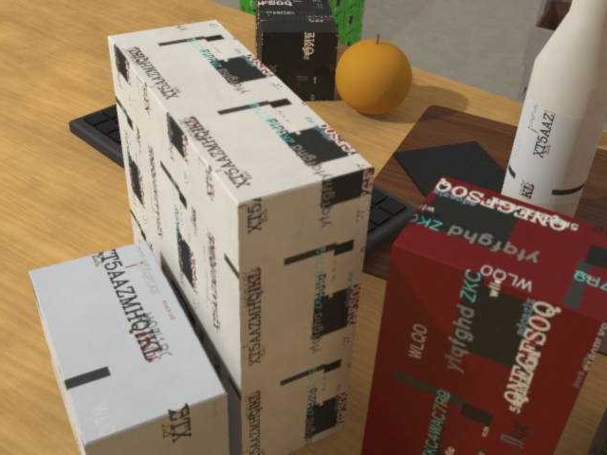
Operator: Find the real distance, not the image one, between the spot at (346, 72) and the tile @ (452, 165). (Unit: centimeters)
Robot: 13.7
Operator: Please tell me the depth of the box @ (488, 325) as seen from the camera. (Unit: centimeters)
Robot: 31.0
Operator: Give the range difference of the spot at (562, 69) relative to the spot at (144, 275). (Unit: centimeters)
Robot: 8.1
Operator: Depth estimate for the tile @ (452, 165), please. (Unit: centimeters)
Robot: 65.4
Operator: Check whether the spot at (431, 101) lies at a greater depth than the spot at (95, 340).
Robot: Yes.
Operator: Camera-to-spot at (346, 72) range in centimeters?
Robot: 69.5
